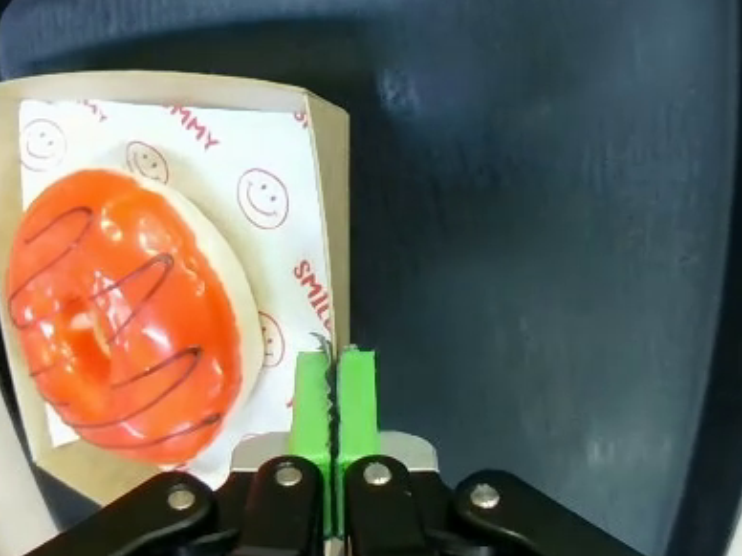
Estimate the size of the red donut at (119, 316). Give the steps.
Real span ≈ 8.4 cm
Edges: (42, 189), (215, 436)
Span in pixels = √((215 − 42)² + (436 − 189)²) = 302 px
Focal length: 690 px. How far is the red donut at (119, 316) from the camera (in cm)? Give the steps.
Depth = focal length × real span ÷ span in pixels = 690 × 8.4 ÷ 302 = 19.2 cm
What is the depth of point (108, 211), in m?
0.177
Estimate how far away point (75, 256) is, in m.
0.180
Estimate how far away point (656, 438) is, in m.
0.239
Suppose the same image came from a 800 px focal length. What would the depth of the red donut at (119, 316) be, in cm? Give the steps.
Depth = focal length × real span ÷ span in pixels = 800 × 8.4 ÷ 302 = 22.3 cm
